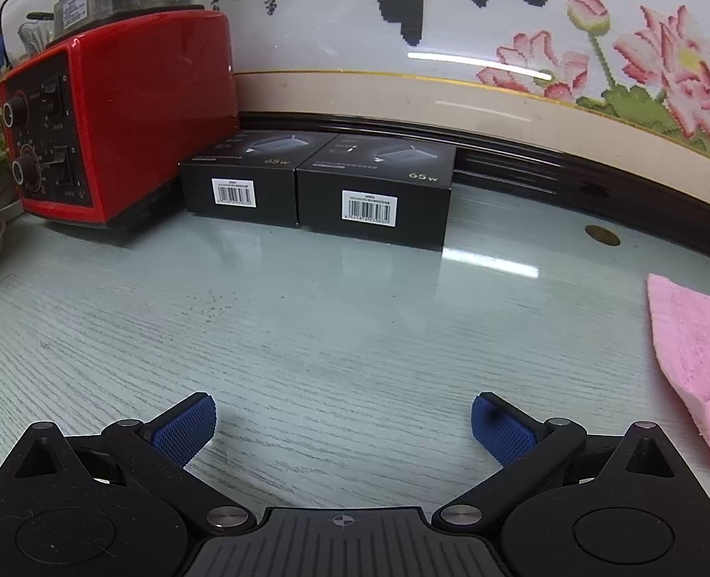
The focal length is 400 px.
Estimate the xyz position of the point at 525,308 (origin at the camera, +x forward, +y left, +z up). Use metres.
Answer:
(0.216, -0.099, -0.011)

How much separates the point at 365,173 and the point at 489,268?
0.328 feet

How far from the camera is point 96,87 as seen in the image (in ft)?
0.63

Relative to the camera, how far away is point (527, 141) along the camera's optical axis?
0.32m

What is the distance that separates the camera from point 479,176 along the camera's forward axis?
0.35 m

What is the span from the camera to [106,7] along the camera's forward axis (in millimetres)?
199

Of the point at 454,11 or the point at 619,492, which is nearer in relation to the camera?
the point at 619,492

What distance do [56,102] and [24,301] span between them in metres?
0.14

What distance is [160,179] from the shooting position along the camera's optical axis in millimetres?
274

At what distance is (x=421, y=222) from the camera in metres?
0.25

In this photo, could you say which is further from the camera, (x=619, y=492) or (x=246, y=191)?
(x=246, y=191)

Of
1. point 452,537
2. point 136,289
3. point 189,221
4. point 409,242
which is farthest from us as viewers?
point 189,221

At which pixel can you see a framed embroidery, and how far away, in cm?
[496,52], 30.1 cm

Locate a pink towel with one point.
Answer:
[708, 355]

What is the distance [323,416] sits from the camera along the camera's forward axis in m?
0.16

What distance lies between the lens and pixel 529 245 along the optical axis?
0.899 ft

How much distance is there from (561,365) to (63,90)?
0.34m

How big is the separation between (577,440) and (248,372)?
140 millimetres

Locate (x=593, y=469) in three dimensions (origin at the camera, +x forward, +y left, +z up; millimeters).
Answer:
(82, -63, -46)
